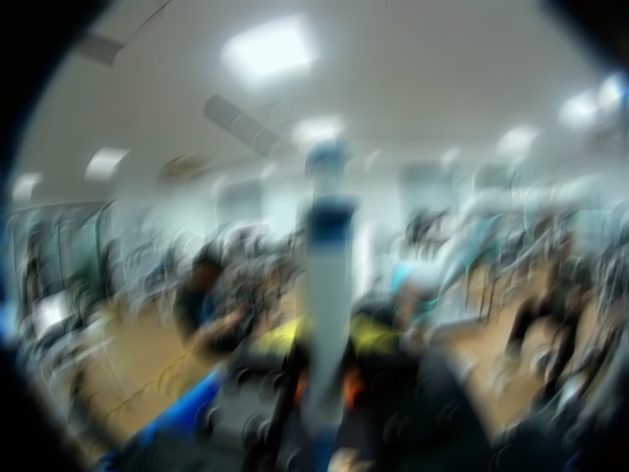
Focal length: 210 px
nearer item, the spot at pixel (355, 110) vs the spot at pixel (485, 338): spot at pixel (485, 338)
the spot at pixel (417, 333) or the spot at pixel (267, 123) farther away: spot at pixel (267, 123)
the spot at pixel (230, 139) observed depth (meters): 2.55
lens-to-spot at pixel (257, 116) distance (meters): 2.09
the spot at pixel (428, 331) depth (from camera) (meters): 1.83
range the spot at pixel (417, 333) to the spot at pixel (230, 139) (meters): 3.52
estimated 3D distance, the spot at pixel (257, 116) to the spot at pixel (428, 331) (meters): 3.12
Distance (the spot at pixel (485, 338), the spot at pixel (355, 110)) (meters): 3.03
